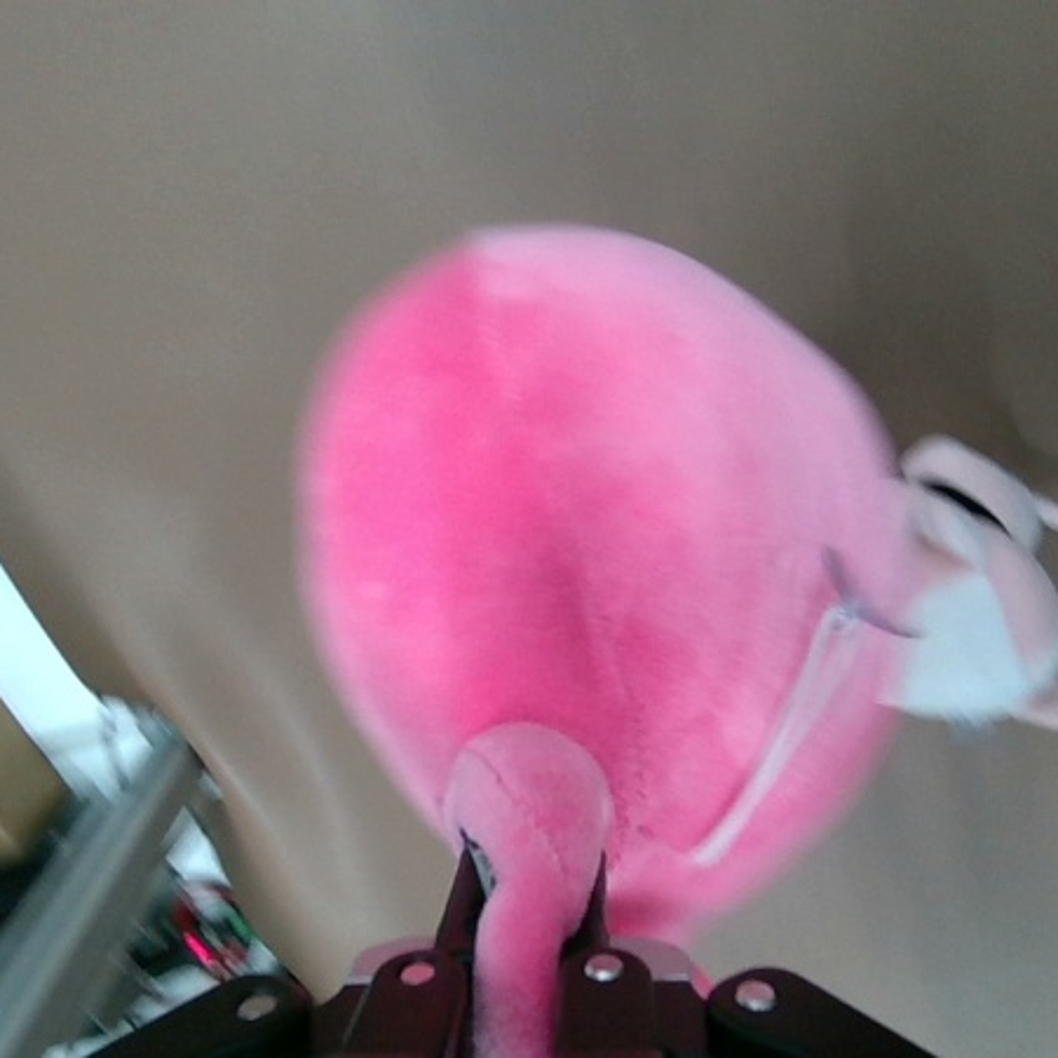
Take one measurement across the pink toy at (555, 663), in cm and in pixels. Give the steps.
Physical size ≈ 11.9 cm
Endpoints: (361, 726), (908, 549)
Size in the image = √((908 - 361)² + (726 - 549)²) = 575 px
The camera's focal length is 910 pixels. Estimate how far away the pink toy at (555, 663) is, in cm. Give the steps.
Distance from the camera = focal length × physical size / size in the image = 910 × 11.9 / 575 = 18.8 cm
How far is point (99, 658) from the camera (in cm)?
61.3
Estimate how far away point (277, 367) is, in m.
0.534
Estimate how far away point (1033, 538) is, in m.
0.524
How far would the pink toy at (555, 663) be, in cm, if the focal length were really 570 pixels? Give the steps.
Distance from the camera = focal length × physical size / size in the image = 570 × 11.9 / 575 = 11.8 cm
